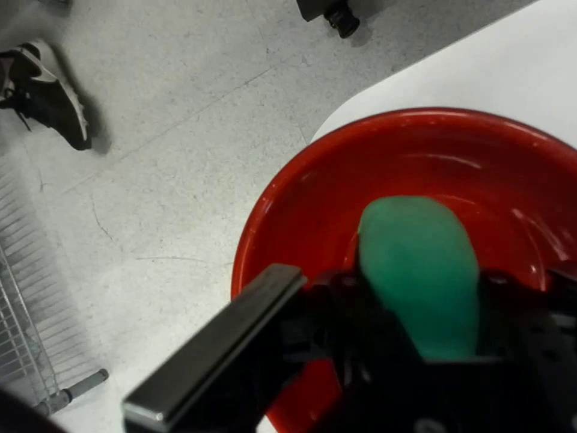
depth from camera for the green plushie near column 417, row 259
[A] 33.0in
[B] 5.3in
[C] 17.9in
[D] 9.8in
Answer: [B] 5.3in
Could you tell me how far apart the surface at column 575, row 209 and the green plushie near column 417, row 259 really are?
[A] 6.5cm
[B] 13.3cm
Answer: [A] 6.5cm
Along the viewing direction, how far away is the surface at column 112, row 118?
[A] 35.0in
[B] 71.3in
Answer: [A] 35.0in
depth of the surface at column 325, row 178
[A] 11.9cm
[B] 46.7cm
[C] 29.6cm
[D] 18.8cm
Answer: [D] 18.8cm
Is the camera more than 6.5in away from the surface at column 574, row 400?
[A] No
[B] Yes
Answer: [A] No
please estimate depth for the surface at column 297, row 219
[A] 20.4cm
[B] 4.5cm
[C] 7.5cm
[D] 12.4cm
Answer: [A] 20.4cm
